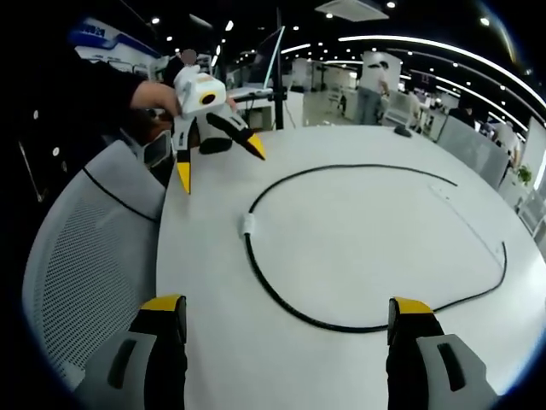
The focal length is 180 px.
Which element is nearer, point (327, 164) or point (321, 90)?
point (327, 164)

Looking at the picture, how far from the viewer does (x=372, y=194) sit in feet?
1.032

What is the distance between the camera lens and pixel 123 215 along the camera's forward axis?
20.1 centimetres

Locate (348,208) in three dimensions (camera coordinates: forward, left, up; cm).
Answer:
(28.3, -11.4, 0.6)

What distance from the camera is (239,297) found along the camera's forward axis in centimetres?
18.0

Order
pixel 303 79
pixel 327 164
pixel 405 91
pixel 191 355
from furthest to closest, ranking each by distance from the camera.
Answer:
pixel 303 79 > pixel 405 91 > pixel 327 164 > pixel 191 355

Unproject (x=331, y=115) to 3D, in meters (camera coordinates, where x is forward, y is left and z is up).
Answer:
(3.729, -1.236, 2.289)

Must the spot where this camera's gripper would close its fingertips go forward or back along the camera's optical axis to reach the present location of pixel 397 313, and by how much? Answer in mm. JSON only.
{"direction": "back", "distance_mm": 49}

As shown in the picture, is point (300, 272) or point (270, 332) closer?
point (270, 332)

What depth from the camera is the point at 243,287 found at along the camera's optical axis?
7.45 inches

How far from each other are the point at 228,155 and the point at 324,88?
5.852 metres

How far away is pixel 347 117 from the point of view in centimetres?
356.6

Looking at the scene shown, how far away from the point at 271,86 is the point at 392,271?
70.7cm

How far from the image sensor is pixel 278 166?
390mm

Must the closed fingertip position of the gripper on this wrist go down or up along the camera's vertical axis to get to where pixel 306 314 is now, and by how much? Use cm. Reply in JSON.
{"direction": "down", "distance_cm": 4.4}

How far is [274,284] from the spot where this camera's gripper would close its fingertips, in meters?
0.070

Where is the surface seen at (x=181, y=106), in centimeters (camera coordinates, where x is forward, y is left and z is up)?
(21.3, 15.1, 16.3)

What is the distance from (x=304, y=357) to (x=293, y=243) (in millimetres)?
144

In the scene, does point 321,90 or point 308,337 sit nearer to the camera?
point 308,337

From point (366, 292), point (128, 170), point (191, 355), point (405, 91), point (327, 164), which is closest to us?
point (191, 355)

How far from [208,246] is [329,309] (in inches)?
6.79

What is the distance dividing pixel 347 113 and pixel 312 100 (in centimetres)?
150.1

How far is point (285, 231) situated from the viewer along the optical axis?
25.1 centimetres

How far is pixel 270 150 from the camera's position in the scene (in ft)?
1.503

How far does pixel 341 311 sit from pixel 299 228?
12.9 centimetres

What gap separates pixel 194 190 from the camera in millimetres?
333

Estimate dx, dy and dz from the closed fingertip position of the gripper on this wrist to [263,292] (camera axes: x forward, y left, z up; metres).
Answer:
(0.059, 0.022, -0.026)
